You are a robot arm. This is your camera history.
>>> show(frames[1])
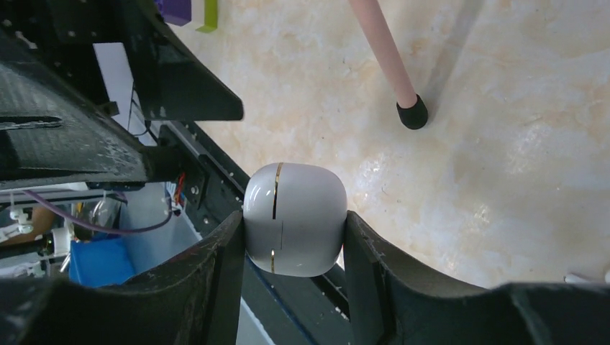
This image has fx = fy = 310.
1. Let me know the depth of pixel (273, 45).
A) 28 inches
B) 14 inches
B
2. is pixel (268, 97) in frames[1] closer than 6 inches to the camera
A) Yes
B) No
B
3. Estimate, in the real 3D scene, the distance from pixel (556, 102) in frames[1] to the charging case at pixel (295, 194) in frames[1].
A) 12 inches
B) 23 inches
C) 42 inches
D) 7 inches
D
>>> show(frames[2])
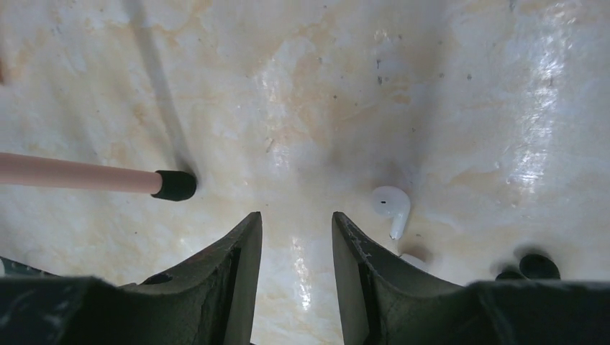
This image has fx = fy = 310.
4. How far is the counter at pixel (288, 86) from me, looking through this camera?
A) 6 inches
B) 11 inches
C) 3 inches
A
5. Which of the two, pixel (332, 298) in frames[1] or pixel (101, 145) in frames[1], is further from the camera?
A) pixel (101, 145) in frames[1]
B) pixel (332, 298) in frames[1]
B
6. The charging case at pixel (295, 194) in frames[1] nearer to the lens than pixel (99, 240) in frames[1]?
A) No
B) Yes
B
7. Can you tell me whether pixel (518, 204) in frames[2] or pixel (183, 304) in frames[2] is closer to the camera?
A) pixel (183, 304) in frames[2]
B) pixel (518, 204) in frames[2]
A
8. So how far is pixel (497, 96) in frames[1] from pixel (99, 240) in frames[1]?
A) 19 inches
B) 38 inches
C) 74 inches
B
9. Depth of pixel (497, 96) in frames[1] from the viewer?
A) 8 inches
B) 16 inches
A
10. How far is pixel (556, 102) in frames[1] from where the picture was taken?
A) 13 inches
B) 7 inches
B
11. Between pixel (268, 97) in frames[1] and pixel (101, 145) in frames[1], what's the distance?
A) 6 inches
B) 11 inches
B
